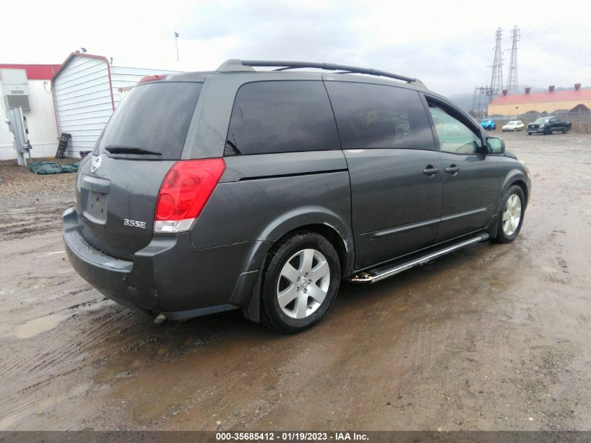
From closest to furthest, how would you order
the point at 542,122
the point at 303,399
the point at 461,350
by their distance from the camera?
the point at 303,399, the point at 461,350, the point at 542,122

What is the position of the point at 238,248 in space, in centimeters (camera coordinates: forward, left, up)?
(272, 36, -17)

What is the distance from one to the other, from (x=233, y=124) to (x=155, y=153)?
52cm

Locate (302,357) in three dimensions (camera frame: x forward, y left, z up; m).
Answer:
(2.90, -0.05, -0.91)

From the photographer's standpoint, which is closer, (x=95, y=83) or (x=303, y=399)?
(x=303, y=399)

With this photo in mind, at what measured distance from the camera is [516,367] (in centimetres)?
273

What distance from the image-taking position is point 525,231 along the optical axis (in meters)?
5.91

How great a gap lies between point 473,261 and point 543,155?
15716 millimetres

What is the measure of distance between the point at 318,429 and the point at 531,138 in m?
36.9

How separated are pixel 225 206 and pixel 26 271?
10.6 ft

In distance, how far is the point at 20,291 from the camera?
161 inches

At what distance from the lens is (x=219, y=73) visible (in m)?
2.87

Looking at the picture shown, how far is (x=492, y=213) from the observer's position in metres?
4.88

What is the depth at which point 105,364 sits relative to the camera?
2863 millimetres

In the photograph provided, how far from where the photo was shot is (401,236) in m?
3.75

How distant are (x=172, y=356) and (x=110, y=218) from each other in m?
1.01

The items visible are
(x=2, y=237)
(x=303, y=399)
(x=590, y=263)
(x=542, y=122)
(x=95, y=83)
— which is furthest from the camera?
(x=542, y=122)

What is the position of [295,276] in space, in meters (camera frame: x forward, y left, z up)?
(3.05, 0.00, -0.38)

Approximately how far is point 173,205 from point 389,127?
2030 mm

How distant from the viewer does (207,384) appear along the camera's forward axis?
2.62m

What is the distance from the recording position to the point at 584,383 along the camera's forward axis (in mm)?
2566

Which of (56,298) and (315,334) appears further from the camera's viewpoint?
(56,298)

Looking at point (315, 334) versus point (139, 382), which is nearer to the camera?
point (139, 382)
